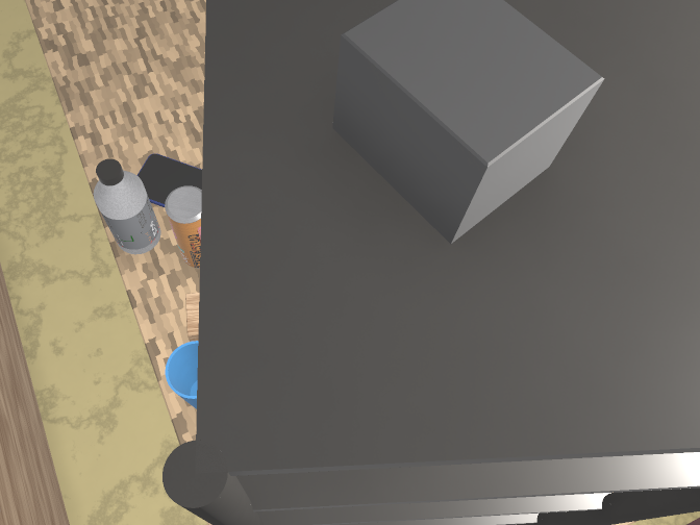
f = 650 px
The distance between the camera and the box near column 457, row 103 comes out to twenty-two centimetres.
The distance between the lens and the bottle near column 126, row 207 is seventy-eight centimetres.
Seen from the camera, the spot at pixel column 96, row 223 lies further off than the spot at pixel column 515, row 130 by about one hundred forty-six centimetres.
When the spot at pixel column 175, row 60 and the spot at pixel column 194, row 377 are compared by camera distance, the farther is the spot at pixel column 175, row 60.
